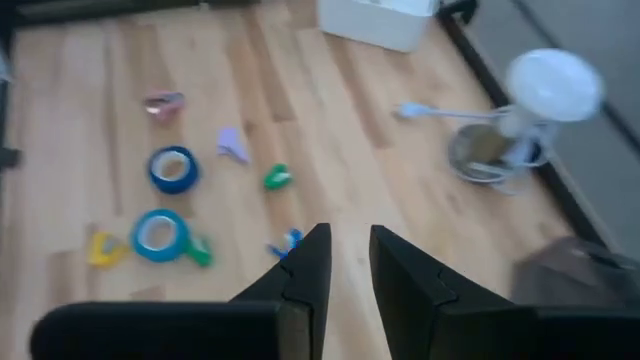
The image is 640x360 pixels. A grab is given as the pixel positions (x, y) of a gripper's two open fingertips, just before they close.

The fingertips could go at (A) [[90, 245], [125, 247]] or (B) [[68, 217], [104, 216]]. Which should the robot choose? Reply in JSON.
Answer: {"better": "A", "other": "misses"}

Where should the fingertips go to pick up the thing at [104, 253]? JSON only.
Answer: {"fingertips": [[87, 253], [123, 246]]}

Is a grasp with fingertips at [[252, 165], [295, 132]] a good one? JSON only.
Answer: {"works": false, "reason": "misses"}

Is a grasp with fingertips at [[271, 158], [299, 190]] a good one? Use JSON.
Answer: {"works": true}

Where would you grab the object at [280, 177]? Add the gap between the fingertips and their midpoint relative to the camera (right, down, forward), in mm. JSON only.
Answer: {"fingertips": [[268, 166], [283, 193]], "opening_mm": 48, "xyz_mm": [-62, -3, 452]}

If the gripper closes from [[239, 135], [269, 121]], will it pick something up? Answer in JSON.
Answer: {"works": false, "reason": "misses"}

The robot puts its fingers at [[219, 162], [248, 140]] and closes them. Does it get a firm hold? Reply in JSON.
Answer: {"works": true}

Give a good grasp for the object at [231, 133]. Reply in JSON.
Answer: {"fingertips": [[218, 160], [248, 146]]}

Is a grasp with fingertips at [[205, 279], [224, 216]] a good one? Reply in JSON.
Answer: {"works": false, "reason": "slips"}

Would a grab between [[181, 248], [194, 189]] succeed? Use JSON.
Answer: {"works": false, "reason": "finger_hits_object"}

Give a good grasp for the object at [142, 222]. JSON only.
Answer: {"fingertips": [[161, 272], [171, 206]]}

